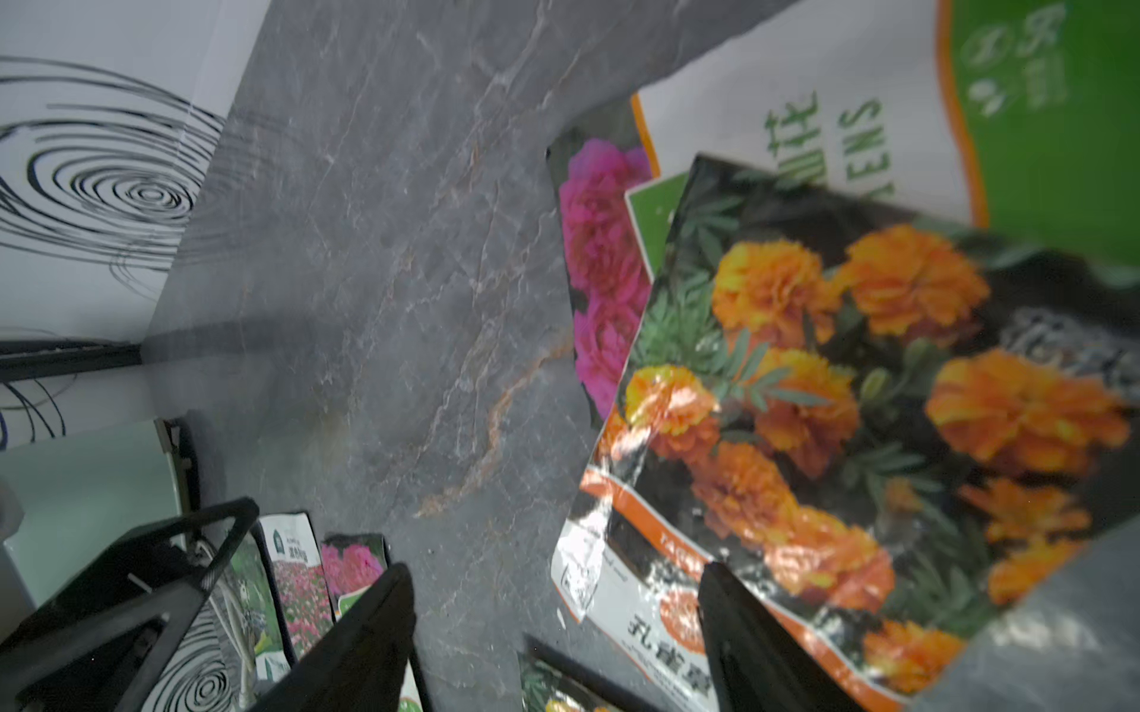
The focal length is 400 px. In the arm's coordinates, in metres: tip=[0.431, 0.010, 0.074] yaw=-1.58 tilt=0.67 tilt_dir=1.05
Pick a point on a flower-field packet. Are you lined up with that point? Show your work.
Flower-field packet: pixel (868, 431)
Where the gripper would land if lowered vertically: (652, 486)
Gap right in the image ~ 0.058 m
Gap up in the image ~ 0.032 m
Image right, in the arm's axes = (cos(yaw), sin(yaw)) = (cos(-1.58), sin(-1.58)) = (-0.009, -1.000)
Image up, in the arm's axes = (-sin(yaw), cos(yaw)) = (1.000, -0.009)
Move = gap right * image right + gap up * image up = 0.058 * (-0.009, -1.000) + 0.032 * (1.000, -0.009) = (0.031, -0.058) m
Goal = tip + move = (0.431, 0.010) + (0.031, -0.058) = (0.462, -0.048) m
Length of the move = sqrt(0.031**2 + (-0.058)**2) = 0.066 m
Lined up (within 0.02 m)? 0.066 >= 0.02, so no
